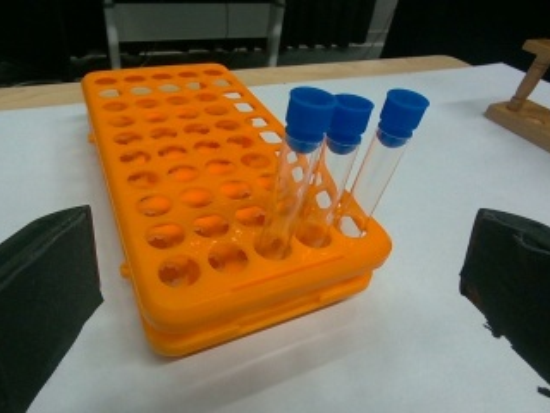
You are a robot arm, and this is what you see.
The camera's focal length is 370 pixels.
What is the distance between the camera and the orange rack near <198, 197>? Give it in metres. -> 0.200 metres
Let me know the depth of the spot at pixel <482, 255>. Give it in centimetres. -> 8.4 centimetres
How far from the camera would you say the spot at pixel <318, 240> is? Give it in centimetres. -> 18.3 centimetres
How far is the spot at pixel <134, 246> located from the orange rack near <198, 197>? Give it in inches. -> 1.9 inches
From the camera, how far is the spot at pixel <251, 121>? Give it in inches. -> 10.6 inches
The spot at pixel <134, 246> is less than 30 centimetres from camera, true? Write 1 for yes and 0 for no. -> 1
